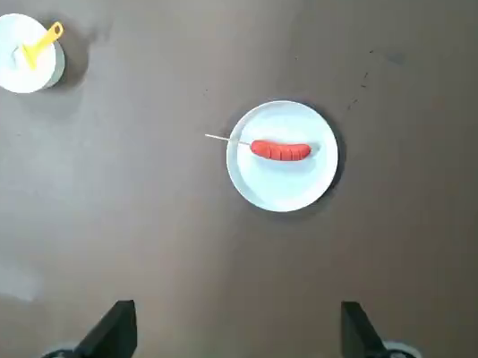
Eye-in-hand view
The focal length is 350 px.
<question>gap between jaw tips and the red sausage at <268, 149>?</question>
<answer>The gap is 16.5 in.</answer>
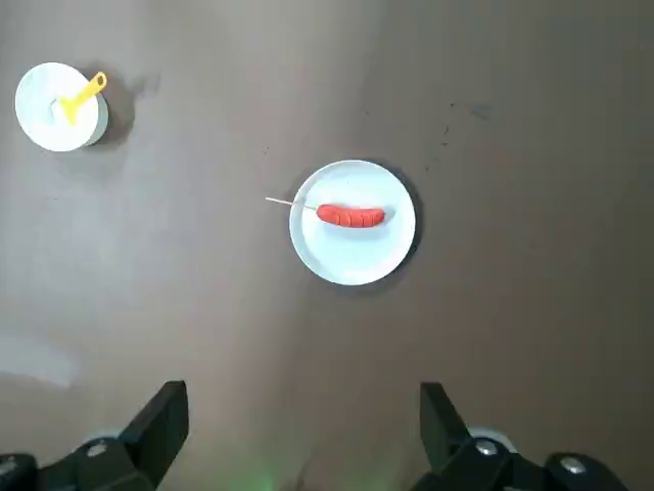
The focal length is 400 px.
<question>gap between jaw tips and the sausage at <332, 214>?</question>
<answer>The gap is 16.7 in.</answer>
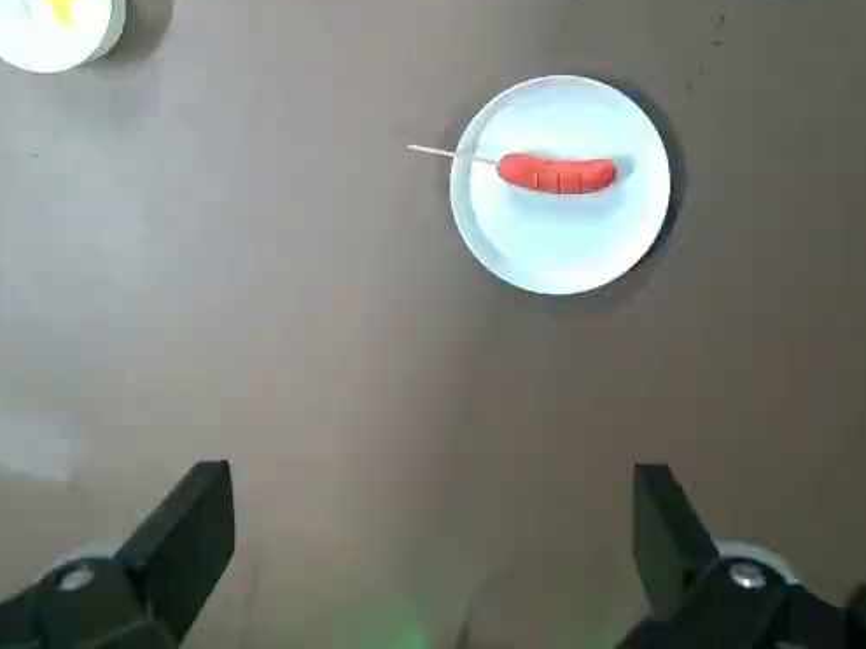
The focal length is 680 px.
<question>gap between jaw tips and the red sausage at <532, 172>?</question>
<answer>The gap is 16.4 in.</answer>
